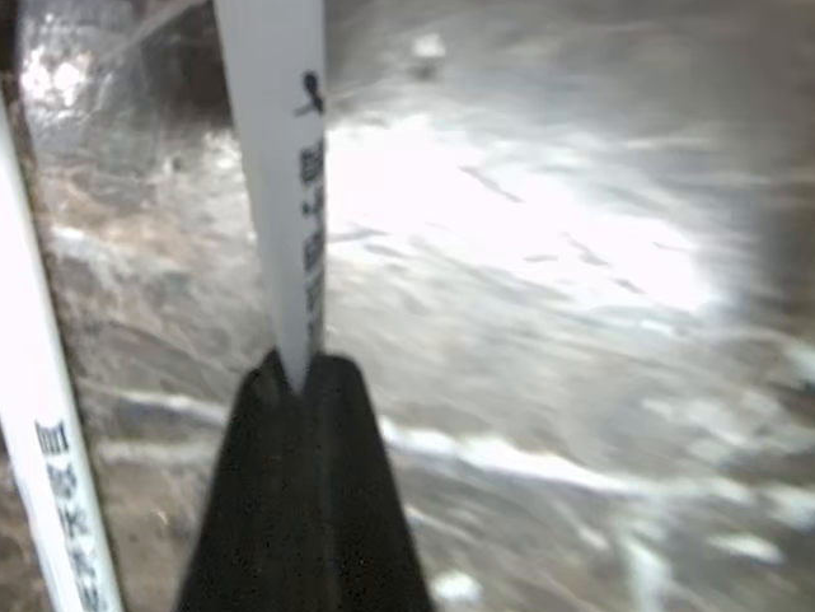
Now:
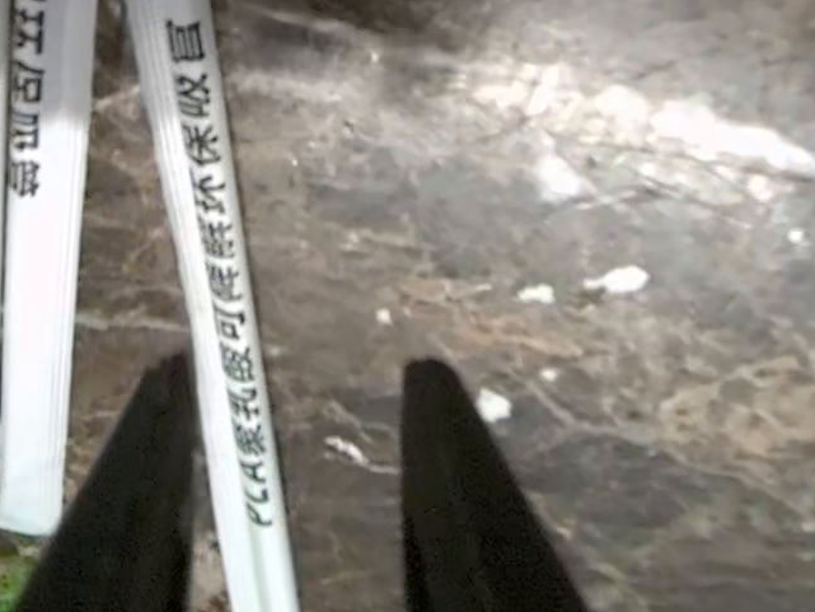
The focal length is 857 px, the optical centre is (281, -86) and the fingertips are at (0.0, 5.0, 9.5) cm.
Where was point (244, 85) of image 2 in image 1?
[110, 455]
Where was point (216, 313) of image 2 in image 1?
out of view
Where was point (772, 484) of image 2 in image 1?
out of view
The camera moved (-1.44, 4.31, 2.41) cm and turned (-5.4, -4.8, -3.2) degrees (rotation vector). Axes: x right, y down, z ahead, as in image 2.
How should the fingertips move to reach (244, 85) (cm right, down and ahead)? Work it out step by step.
Match in image 1: (110, 455)
Lens distortion: small, but non-square pixels can throw off triangulation
Estimated depth ≈ 12.0 cm
Right of the camera ≈ -0.5 cm
Down from the camera ≈ 2.2 cm
From the fingertips = (right, down, depth) - fingertips = (-0.5, 2.2, 12.0) - (0.0, 5.0, 9.5) = (-0.5, -2.8, 2.5) cm
Would closing now pinch that exact spot? no
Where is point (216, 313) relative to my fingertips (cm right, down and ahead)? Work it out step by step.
Match in image 1: out of view, so can't triangulate
Estimated depth ≈ 12.7 cm
Right of the camera ≈ -1.0 cm
Down from the camera ≈ 5.5 cm
From the fingertips = (right, down, depth) - fingertips = (-1.0, 5.5, 12.7) - (0.0, 5.0, 9.5) = (-1.0, 0.5, 3.2) cm
Would closing now pinch that exact spot? no
